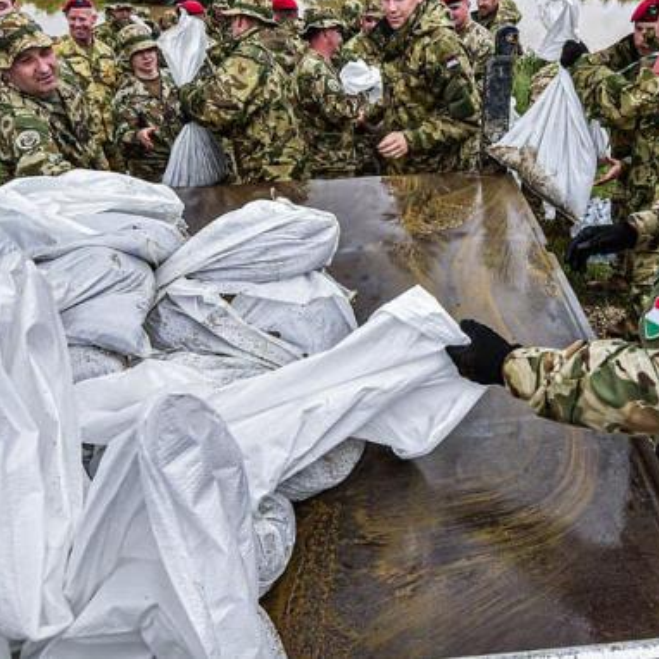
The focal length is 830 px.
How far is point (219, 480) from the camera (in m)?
1.111
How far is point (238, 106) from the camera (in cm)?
333.0
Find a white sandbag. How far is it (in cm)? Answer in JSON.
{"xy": [19, 452], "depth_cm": 111.2}
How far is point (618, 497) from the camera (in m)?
1.432
